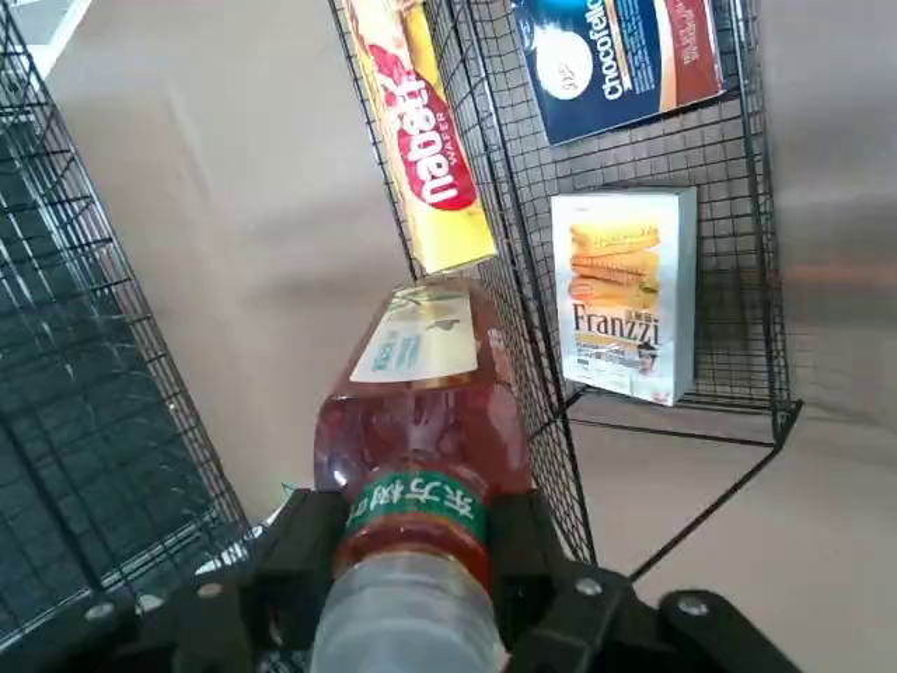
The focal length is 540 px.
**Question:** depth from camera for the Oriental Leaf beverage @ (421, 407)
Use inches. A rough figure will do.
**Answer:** ~6in.

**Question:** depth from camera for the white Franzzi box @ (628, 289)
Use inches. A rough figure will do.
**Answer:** ~16in.

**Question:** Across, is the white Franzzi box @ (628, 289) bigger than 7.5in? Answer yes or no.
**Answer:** No.

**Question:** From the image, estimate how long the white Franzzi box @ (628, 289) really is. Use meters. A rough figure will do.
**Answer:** ~0.16m.

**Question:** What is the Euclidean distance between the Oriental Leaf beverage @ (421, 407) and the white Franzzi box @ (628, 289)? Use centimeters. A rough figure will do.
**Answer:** ~29cm.

